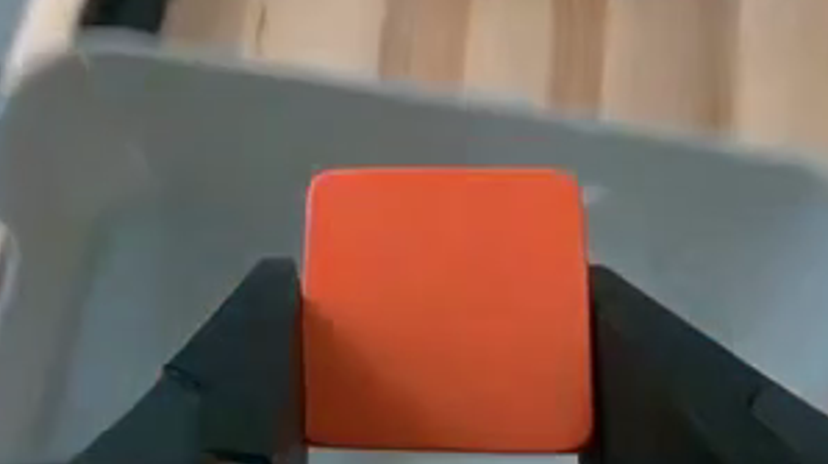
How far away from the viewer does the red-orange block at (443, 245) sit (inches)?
3.8 in.
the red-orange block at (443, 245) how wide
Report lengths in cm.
2.9 cm.
